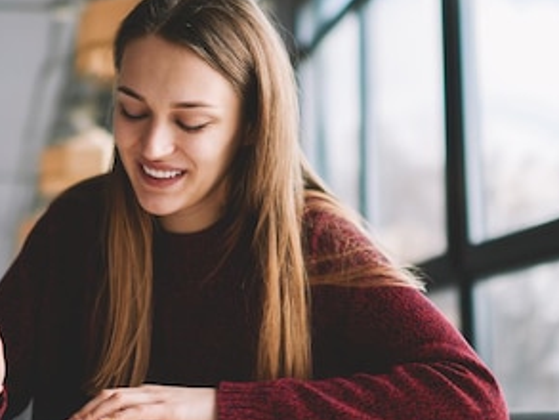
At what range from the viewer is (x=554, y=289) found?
2863mm

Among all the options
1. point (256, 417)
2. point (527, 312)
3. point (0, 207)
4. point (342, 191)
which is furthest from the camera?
point (0, 207)

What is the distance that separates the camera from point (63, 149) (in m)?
3.72

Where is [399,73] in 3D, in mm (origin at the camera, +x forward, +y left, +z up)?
(4028, -427, 488)

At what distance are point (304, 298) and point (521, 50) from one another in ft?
6.03

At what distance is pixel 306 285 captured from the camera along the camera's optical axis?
4.79ft

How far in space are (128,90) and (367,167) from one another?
296 cm

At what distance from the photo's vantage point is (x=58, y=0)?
15.6 feet

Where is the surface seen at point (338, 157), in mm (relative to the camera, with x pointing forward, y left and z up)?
(4908, -257, 230)

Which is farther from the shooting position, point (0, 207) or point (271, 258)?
point (0, 207)

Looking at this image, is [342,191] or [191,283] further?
[342,191]

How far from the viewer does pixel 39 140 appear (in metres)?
6.68

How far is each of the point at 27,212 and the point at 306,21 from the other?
4219mm

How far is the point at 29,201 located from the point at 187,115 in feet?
23.1

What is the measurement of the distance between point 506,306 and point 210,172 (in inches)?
74.4

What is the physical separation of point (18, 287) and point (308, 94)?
12.0 feet

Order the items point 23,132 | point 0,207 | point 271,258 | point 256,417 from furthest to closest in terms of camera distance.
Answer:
1. point 0,207
2. point 23,132
3. point 271,258
4. point 256,417

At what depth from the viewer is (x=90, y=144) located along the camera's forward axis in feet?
12.3

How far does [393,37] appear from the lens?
4.07 meters

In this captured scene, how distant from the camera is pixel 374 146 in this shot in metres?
4.35

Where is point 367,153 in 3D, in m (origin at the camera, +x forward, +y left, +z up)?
(4.38, -0.34, 0.22)

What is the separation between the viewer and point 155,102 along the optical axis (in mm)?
1459
